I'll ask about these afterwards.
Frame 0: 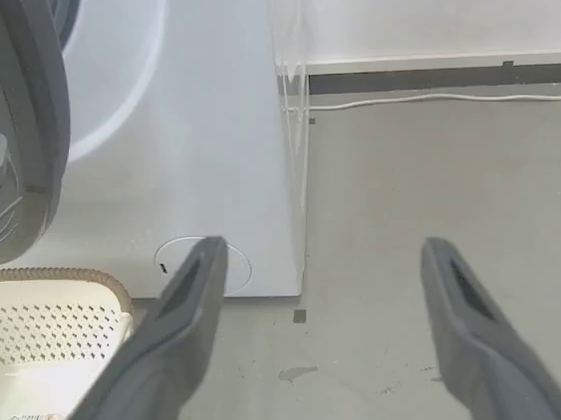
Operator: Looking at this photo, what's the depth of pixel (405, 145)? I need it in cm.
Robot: 86.9 cm
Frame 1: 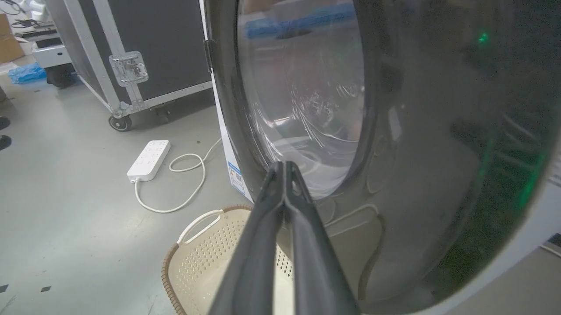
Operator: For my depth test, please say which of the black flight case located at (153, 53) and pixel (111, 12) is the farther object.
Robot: The black flight case located at (153, 53)
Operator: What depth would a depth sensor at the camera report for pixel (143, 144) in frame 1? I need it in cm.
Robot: 102.4 cm
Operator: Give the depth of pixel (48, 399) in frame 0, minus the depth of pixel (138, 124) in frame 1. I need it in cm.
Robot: -61.3 cm
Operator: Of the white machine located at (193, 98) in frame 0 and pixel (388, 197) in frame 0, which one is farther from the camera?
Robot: Pixel (388, 197) in frame 0
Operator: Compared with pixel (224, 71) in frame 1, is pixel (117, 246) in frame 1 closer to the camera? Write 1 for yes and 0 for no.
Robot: 0
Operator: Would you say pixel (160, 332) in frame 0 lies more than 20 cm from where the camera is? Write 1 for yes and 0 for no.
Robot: 0
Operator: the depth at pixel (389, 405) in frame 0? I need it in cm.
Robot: 53.2 cm
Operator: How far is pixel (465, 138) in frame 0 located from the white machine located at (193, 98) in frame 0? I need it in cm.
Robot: 60.0 cm
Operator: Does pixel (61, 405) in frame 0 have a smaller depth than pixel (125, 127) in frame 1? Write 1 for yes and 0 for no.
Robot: 1
